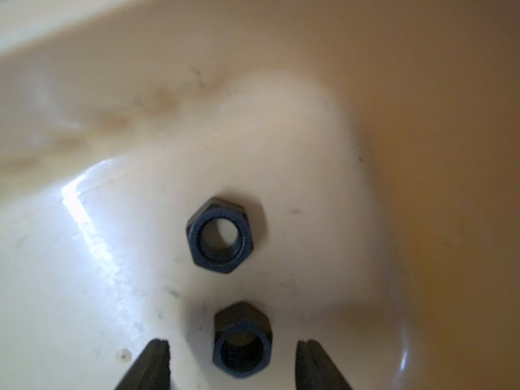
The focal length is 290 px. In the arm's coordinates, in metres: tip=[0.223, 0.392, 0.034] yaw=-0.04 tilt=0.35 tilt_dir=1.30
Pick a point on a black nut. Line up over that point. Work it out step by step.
Black nut: pixel (240, 342)
Going straight down, the gripper lands at: (221, 345)
Offset right in the picture ≈ 0.007 m
Offset up in the picture ≈ -0.003 m
Picture right, in the arm's axes = (cos(yaw), sin(yaw)) = (cos(-0.04), sin(-0.04)) = (0.999, -0.040)
Picture up, in the arm's axes = (-sin(yaw), cos(yaw)) = (0.040, 0.999)
Move = offset right × picture right + offset up × picture up = 0.007 × (0.999, -0.040) + (-0.003) × (0.040, 0.999) = (0.007, -0.003) m
Target = tip + move = (0.223, 0.392) + (0.007, -0.003) = (0.230, 0.389) m
Distance to move = √(0.007² + (-0.003)²) = 0.008 m
Lined up already (within 0.02 m)? 0.008 < 0.02, so yes
